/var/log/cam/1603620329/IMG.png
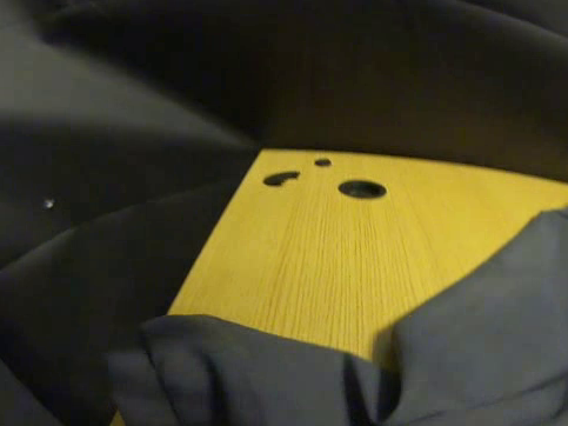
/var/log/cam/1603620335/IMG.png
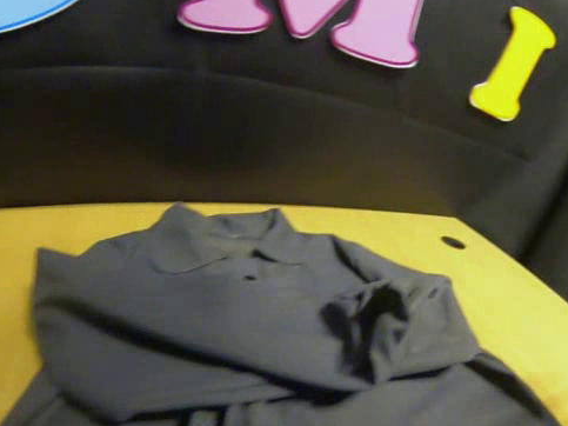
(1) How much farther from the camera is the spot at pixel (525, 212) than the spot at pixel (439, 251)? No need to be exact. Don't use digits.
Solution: seventeen centimetres
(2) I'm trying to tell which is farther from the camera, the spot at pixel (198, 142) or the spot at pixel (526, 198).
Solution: the spot at pixel (526, 198)
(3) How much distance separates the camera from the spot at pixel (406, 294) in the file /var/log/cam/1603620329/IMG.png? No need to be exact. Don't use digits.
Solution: twenty-six centimetres
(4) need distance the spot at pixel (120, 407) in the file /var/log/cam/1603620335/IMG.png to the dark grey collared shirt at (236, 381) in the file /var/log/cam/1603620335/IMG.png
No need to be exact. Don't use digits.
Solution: nine centimetres
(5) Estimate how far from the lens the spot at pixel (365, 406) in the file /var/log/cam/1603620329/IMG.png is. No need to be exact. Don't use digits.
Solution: sixteen centimetres
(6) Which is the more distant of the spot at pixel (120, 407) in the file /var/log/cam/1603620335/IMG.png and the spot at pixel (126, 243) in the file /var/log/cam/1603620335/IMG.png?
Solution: the spot at pixel (126, 243) in the file /var/log/cam/1603620335/IMG.png
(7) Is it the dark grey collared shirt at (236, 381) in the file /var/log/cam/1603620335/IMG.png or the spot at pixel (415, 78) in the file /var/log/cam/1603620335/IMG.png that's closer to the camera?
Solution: the dark grey collared shirt at (236, 381) in the file /var/log/cam/1603620335/IMG.png
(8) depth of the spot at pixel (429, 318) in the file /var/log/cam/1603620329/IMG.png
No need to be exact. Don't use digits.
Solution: twenty-two centimetres
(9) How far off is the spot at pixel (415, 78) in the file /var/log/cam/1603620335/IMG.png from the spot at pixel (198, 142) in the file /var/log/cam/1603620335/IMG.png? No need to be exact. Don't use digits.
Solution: thirty-seven centimetres
